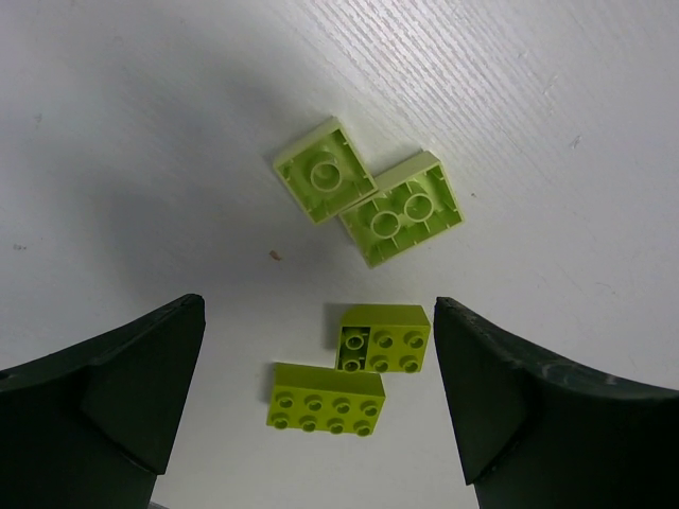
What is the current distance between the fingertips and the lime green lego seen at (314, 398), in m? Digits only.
0.10
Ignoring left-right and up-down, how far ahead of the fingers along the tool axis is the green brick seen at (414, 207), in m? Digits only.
0.05
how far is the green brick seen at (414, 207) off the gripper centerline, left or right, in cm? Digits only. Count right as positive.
4
